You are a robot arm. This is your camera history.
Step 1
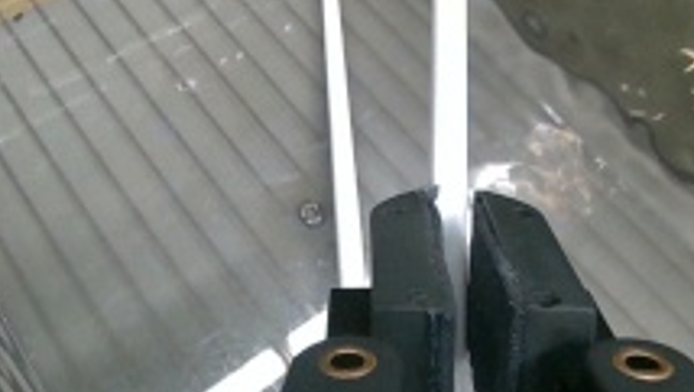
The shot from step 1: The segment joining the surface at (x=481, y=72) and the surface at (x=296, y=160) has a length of 2.4 inches.
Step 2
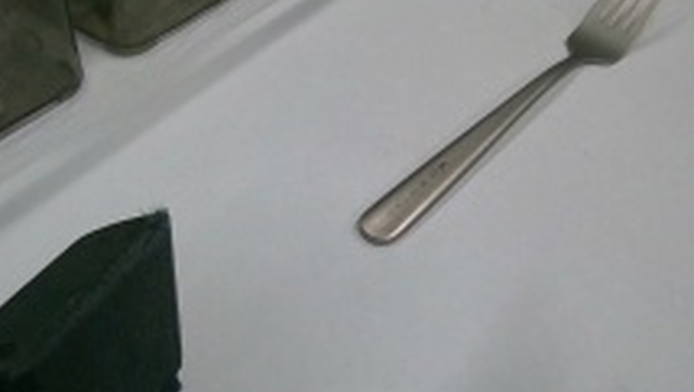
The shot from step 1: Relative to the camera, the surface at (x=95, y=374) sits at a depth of 6.5 inches.
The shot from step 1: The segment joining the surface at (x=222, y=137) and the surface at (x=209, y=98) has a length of 0.5 inches.
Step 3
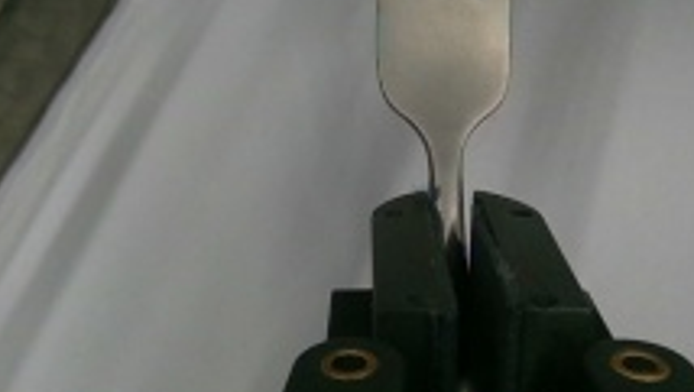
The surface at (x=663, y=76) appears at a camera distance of 7.4 inches.
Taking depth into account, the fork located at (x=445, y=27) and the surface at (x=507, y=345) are 2.7 inches apart.
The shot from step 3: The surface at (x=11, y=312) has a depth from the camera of 6.8 inches.
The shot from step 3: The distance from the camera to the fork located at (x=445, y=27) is 4.9 inches.
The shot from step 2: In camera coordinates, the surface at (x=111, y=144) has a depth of 8.9 inches.
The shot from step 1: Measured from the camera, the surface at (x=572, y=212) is 7.3 inches away.
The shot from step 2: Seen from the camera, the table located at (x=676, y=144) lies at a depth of 9.7 inches.
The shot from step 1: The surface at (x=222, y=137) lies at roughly 7.7 inches from the camera.
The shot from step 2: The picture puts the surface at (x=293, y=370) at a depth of 6.9 inches.
